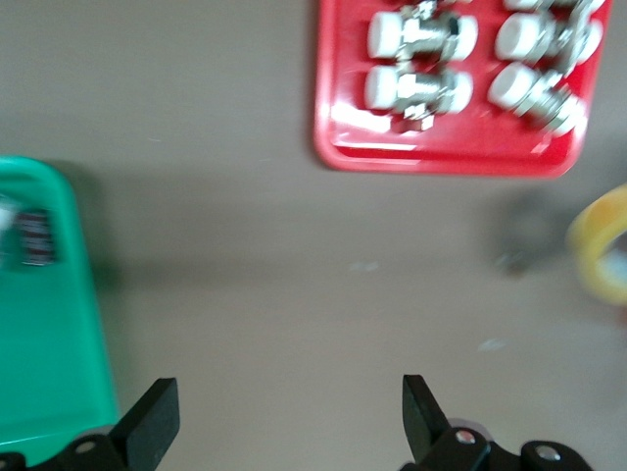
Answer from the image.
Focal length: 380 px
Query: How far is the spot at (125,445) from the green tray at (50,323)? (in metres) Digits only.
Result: 0.365
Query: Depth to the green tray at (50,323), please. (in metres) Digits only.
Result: 0.398
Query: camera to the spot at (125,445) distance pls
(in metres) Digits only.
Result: 0.111
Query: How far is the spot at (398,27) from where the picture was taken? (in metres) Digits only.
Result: 0.376
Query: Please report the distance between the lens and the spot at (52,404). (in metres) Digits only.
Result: 0.421
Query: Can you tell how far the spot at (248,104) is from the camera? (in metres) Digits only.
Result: 0.391
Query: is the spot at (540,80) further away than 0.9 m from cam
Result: No
